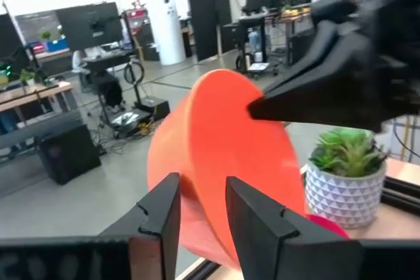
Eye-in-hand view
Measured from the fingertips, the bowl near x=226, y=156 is 83 mm away.
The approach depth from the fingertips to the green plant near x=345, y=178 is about 296 mm.
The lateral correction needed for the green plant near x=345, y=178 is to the right.
